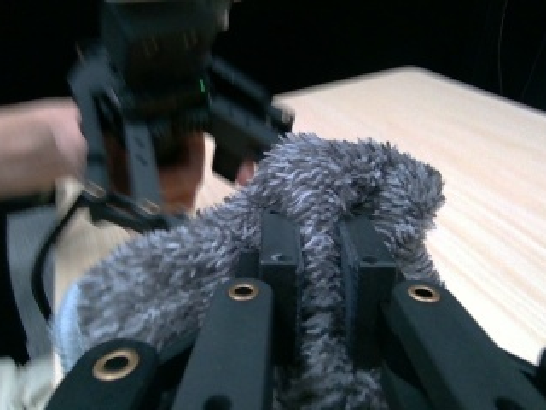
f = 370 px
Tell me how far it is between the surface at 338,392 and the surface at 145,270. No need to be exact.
~5 cm.
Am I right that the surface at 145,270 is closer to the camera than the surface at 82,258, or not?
Yes.
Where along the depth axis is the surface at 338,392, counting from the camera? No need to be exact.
~7 cm.
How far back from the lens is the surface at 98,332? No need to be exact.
~8 cm.
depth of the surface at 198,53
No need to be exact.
~18 cm.
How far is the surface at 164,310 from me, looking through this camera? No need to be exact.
~8 cm.
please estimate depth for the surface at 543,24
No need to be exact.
~127 cm.
